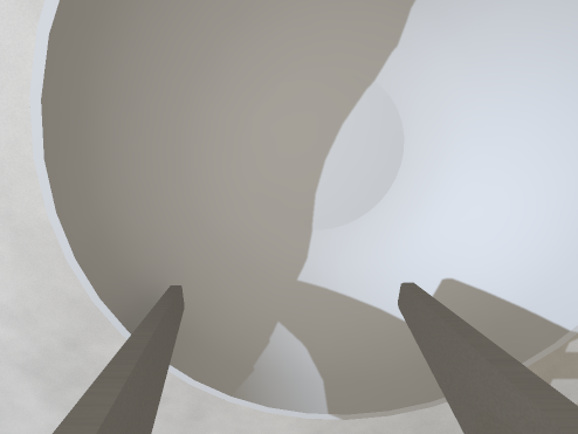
- Sideways adjustment for the bowl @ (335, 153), in centimetres? No need to be exact. Leave out the unit. Use signs: + is right.
= +2
- Sideways adjustment for pixel (261, 214), in centimetres? No need to be exact. Leave out the unit. Positive means right.
= -1
- Sideways adjustment for pixel (362, 42), in centimetres? No need to be exact. Leave out the unit. Positive means right.
= +3
- Sideways adjustment for pixel (11, 125), in centimetres? No need to be exact. Leave out the unit. Positive means right.
= -13
- Still short of the bowl after the jaws advance 8.8 cm straight ahead? Reply YES or NO.
= NO
- Along the approach vector, what's the offset from the TCP to pixel (11, 125), in centimetres? No need to be exact. Leave out the unit.
= 5
